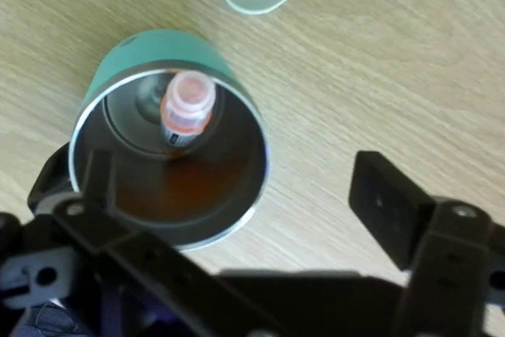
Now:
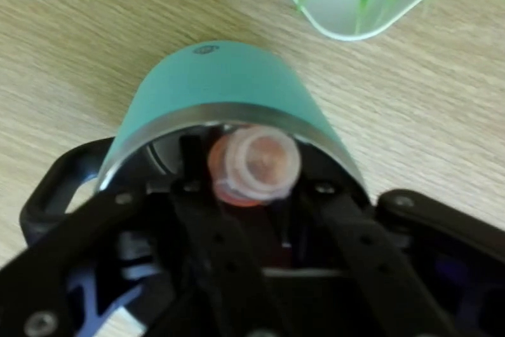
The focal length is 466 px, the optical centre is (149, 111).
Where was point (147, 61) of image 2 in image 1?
[93, 12]
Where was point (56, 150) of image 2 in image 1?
[4, 82]
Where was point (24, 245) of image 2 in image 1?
out of view
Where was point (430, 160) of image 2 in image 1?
[299, 119]
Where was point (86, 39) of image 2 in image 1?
out of view
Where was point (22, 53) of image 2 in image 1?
out of view
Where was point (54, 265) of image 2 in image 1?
on the gripper
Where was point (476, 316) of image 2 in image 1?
on the gripper
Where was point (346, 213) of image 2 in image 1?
on the gripper
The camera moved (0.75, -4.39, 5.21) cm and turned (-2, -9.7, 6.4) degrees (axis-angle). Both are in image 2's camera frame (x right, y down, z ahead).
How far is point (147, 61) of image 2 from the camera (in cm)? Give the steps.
Match in image 1: (93, 12)
Lens distortion: small
Corrected for the turn = (93, 12) rotated by (2, 9.7, -6.4) degrees = (160, -2)
Shift in y = -2 - 61 = -63 px
Pixels from centre = -2 - 111 = -113 px
Depth = (focal length * move down - pixels from centre * move ahead) / shift = (466 * (-4.39) - (-113) * 5.21) / (-63) = (-2045.74 - (-588.73)) / (-63) = -1457.01 / (-63) = 23.1 cm
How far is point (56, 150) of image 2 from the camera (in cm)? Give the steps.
Match in image 1: (4, 82)
Lens distortion: small
Corrected for the turn = (4, 82) rotated by (2, 9.7, -6.4) degrees = (83, 78)
Shift in y = 78 - 150 = -72 px
Pixels from centre = 78 - 111 = -33 px
Depth = (focal length * move down - pixels from centre * move ahead) / shift = (466 * (-4.39) - (-33) * 5.21) / (-72) = (-2045.74 - (-171.93)) / (-72) = -1873.81 / (-72) = 26.0 cm
